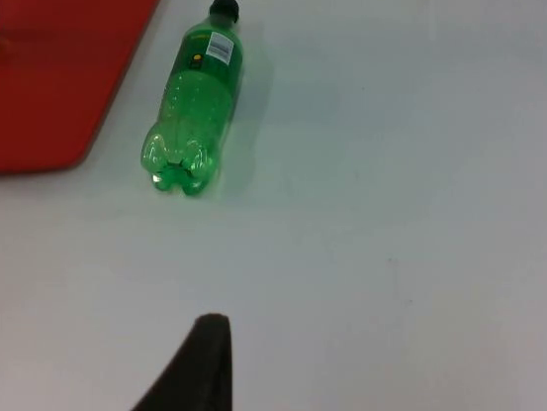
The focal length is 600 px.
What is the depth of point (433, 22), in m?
0.65
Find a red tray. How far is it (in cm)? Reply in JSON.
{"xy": [70, 0], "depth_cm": 70.1}
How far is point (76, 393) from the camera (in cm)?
40.3
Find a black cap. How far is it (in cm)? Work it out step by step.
Pixel: (224, 5)
Endpoints: (213, 3), (238, 11)
Size in the image = √((238 − 213)² + (11 − 3)²) = 26 px
Real size ≈ 2.7 cm
Distance from the camera = focal length × real size / size in the image = 600 × 2.7 / 26 = 62.3 cm
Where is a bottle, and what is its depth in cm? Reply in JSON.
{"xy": [182, 144], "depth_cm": 48.3}
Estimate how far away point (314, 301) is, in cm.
44.0
